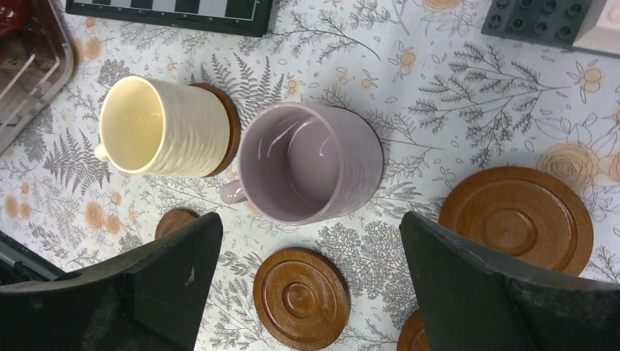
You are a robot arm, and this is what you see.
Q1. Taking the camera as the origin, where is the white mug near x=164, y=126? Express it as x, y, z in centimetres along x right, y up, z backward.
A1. -12.8, 4.6, -27.3

